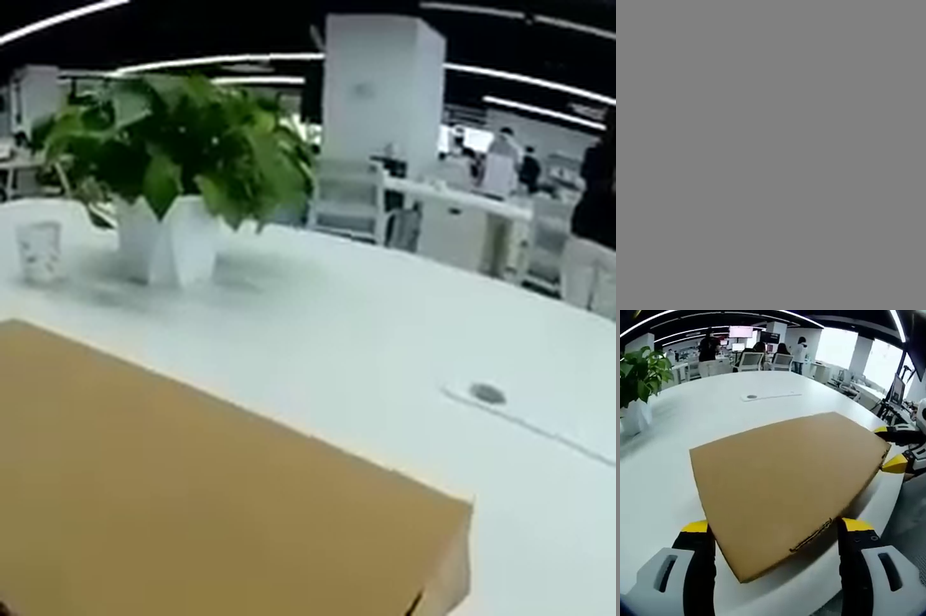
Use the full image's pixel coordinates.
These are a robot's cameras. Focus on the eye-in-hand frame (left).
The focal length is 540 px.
**how about the potted green plant near (x=187, y=164), is it farther than 400 mm from the camera
Yes or no?**
Yes.

**how about the point at (x=515, y=345), is it farther than 300 mm from the camera
Yes or no?**
Yes.

**how about the small cup near (x=39, y=251), is it farther than 300 mm from the camera
Yes or no?**
Yes.

**how about the point at (x=308, y=574), is it farther than 50 mm from the camera
Yes or no?**
Yes.

**how about the point at (x=418, y=240), is it farther than 1900 mm from the camera
Yes or no?**
Yes.

**how about the point at (x=561, y=426), is it farther than 200 mm from the camera
Yes or no?**
Yes.

**The point at (x=587, y=179) or the point at (x=217, y=574): which one is nearer the camera? Reply in plain English.**
The point at (x=587, y=179) and the point at (x=217, y=574) differ in depth, and the closer of them is the point at (x=217, y=574).

**Estimate the camera's range to the point at (x=466, y=168). Reply in plain English.**
Along the camera's viewing axis, the point at (x=466, y=168) is 5413 mm out.

